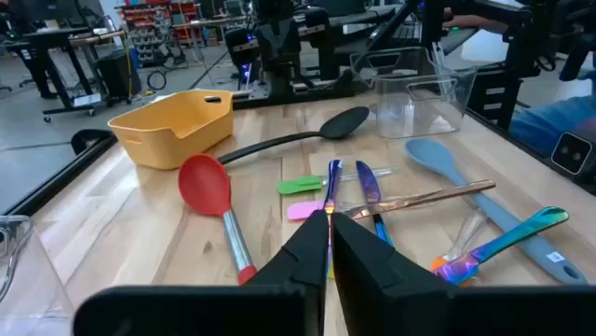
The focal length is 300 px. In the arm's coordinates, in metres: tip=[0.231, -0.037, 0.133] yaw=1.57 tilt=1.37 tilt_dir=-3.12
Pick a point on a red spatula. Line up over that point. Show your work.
Red spatula: at (199, 199)
Going straight down, the gripper lands: below the image
Error right in the image ≈ -0.142 m
Error up in the image ≈ 0.198 m
Image right, in the arm's axes = (cos(yaw), sin(yaw)) = (cos(1.57), sin(1.57)) = (0.001, 1.000)
Image up, in the arm's axes = (-sin(yaw), cos(yaw)) = (-1.000, 0.001)
Move = error right * image right + error up * image up = -0.142 * (0.001, 1.000) + 0.198 * (-1.000, 0.001) = (-0.198, -0.142) m
Goal = tip + move = (0.231, -0.037) + (-0.198, -0.142) = (0.033, -0.179) m
Distance to move = sqrt((-0.198)^2 + (-0.142)^2) = 0.244 m
Lined up before the move (within 0.02 m)? 0.244 >= 0.02, so no
